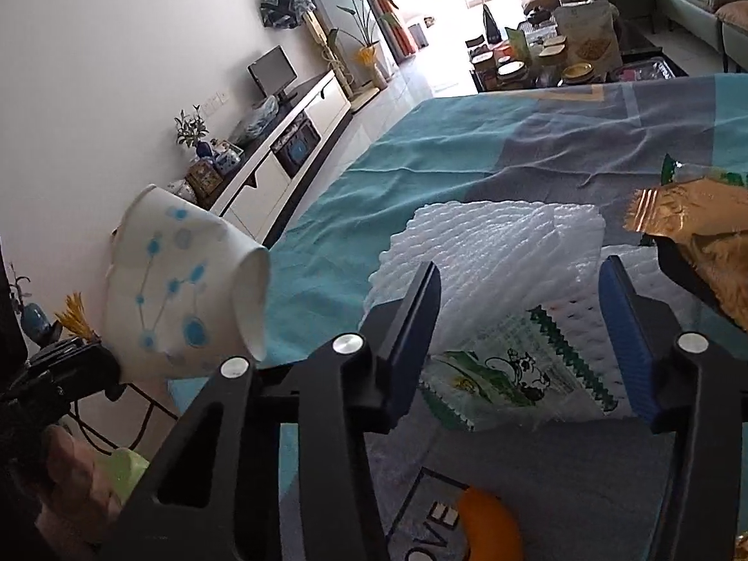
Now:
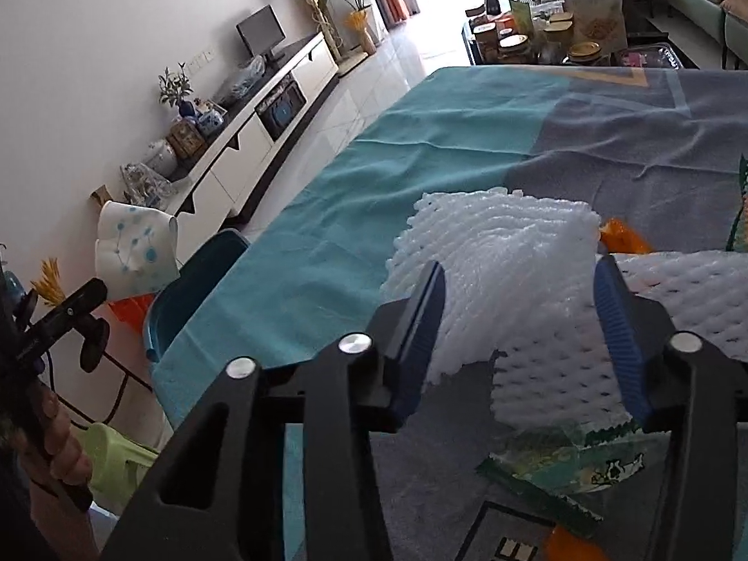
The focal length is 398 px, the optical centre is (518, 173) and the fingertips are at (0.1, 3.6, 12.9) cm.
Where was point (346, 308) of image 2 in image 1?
[332, 313]
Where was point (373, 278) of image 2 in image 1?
[353, 285]
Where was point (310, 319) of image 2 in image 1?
[302, 322]
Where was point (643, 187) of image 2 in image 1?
[586, 193]
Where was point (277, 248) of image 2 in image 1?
[277, 266]
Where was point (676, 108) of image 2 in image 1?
[628, 118]
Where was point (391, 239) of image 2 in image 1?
[374, 251]
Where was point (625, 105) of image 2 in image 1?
[581, 121]
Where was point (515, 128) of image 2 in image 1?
[480, 150]
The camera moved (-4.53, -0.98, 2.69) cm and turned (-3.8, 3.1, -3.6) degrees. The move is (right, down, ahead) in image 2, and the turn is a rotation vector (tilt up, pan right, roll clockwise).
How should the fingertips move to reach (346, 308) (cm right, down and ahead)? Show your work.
Same point in image 1: (332, 313)
Lens distortion: too large to triangulate
Depth ≈ 20.7 cm
Right of the camera ≈ -10.0 cm
Down from the camera ≈ 7.9 cm
From the fingertips = (right, down, depth) - fingertips = (-10.0, 7.9, 20.7) - (0.1, 3.6, 12.9) = (-10.1, 4.3, 7.8) cm
Between the fingers? no
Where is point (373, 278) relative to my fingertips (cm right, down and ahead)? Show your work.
Same point in image 1: (353, 285)
Lens distortion: too large to triangulate
Depth ≈ 22.2 cm
Right of the camera ≈ -8.7 cm
Down from the camera ≈ 6.3 cm
From the fingertips = (right, down, depth) - fingertips = (-8.7, 6.3, 22.2) - (0.1, 3.6, 12.9) = (-8.8, 2.7, 9.3) cm
Between the fingers? no
